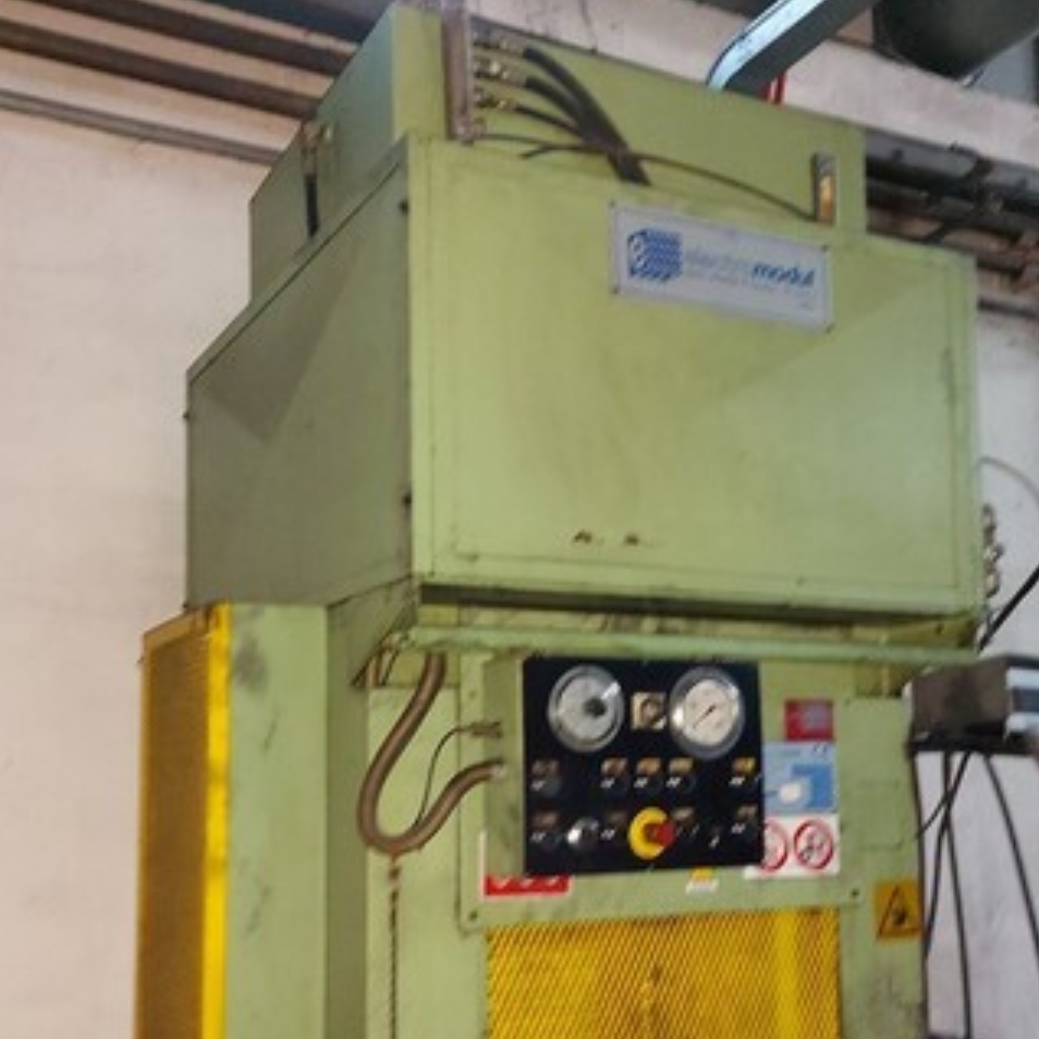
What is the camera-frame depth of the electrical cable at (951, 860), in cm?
212.2
